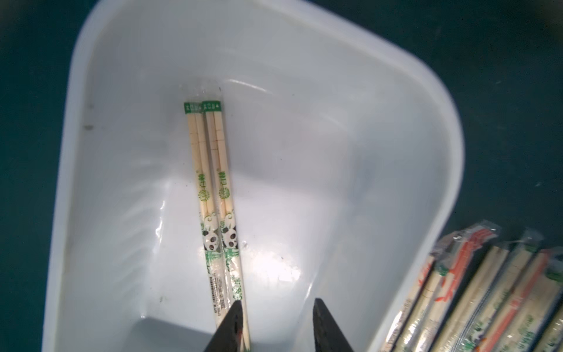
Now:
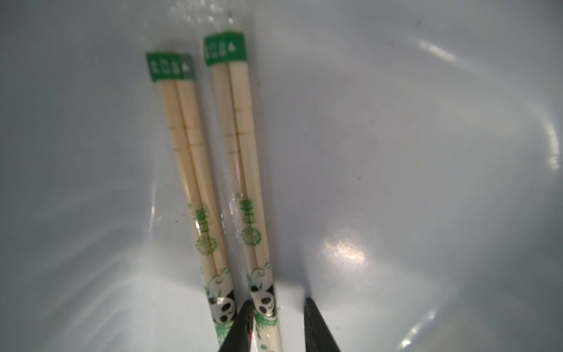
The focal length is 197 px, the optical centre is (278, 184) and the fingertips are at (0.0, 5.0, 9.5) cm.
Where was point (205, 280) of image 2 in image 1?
[202, 216]
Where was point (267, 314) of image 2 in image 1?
[234, 247]
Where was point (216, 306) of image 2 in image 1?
[207, 236]
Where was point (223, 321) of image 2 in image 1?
[211, 249]
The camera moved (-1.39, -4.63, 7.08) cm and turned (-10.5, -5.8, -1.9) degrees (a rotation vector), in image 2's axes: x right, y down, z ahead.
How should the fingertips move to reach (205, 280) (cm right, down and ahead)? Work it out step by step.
Same point in image 1: (202, 216)
Lens distortion: small
With the camera's turn undone = (202, 216) rotated by (10.5, 5.8, 1.9) degrees = (224, 177)
Parallax in y = 177 - 280 = -103 px
Pixels from centre = 177 - 184 = -7 px
Depth = (focal length * move down - pixels from centre * move ahead) / parallax = (197 * (-4.63) - (-7) * 7.08) / (-103) = (-912.11 - (-49.56)) / (-103) = -862.55 / (-103) = 8.4 cm
Right of the camera ~ -3.1 cm
Down from the camera ~ 3.8 cm
From the fingertips = (right, down, depth) - fingertips = (-3.1, 3.8, 8.4) - (0.0, 5.0, 9.5) = (-3.1, -1.2, -1.1) cm
Between the fingers? maybe
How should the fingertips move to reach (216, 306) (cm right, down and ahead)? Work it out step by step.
Same point in image 1: (207, 236)
Lens distortion: small
With the camera's turn undone = (207, 236) rotated by (10.5, 5.8, 1.9) degrees = (230, 196)
Parallax in y = 196 - 306 = -110 px
Pixels from centre = 196 - 184 = 12 px
Depth = (focal length * move down - pixels from centre * move ahead) / parallax = (197 * (-4.63) - 12 * 7.08) / (-110) = (-912.11 - 84.96) / (-110) = -997.07 / (-110) = 9.1 cm
Right of the camera ~ -2.8 cm
Down from the camera ~ 5.2 cm
From the fingertips = (right, down, depth) - fingertips = (-2.8, 5.2, 9.1) - (0.0, 5.0, 9.5) = (-2.8, 0.2, -0.4) cm
Between the fingers? maybe
